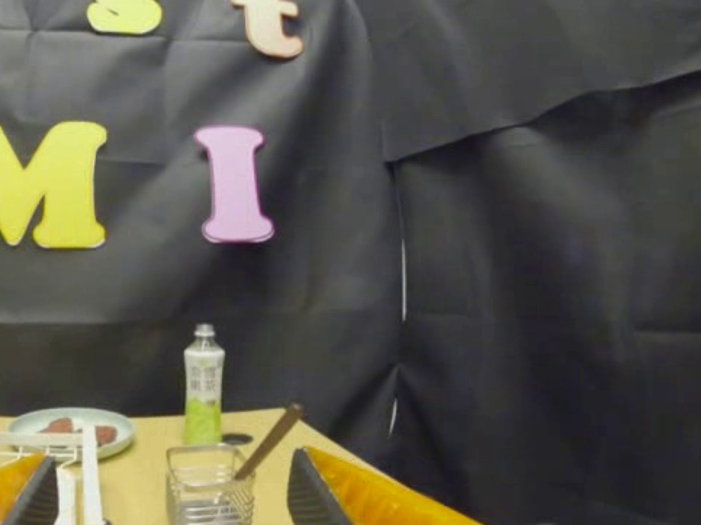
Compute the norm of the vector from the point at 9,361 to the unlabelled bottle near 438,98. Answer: Not in the image
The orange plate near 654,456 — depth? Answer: Orange plate not visible
